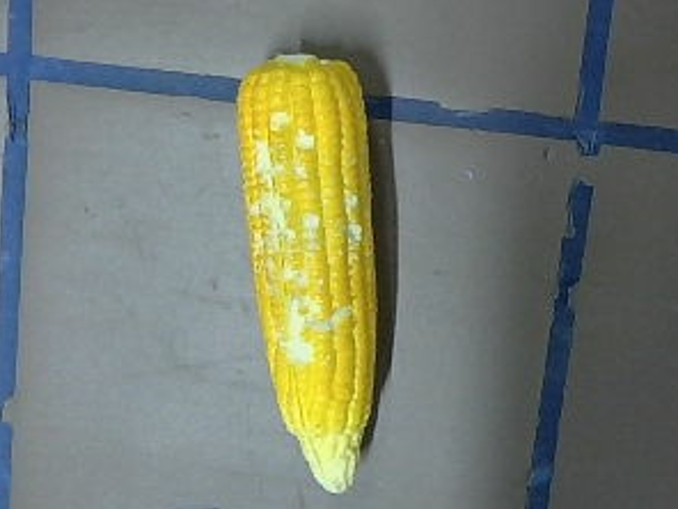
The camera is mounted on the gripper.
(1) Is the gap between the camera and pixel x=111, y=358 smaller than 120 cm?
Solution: yes
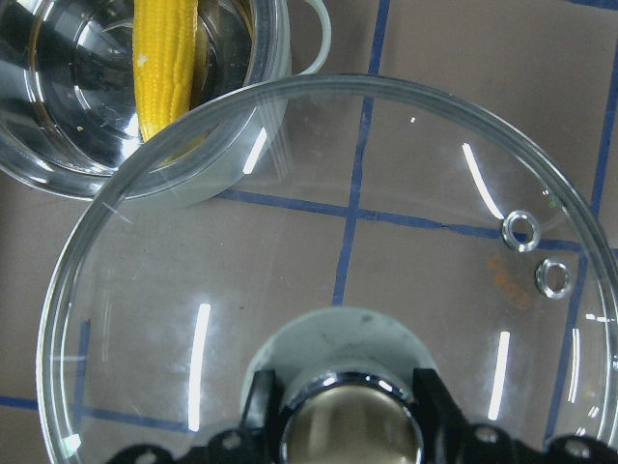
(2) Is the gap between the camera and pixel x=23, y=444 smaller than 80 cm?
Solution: yes
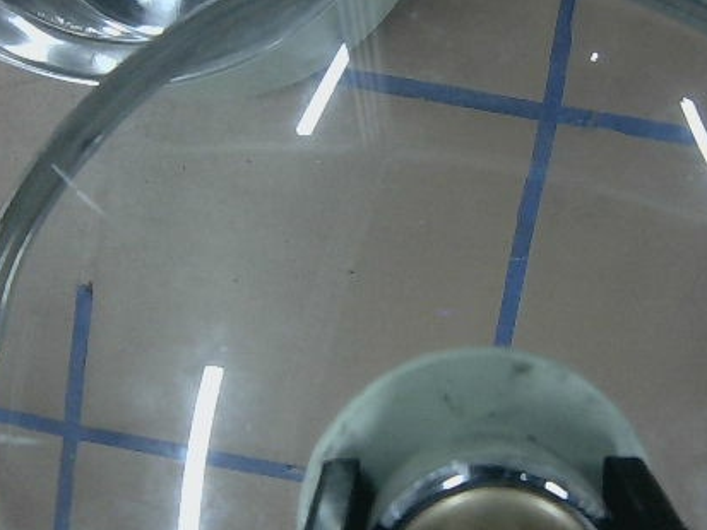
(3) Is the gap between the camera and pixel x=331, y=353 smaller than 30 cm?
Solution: no
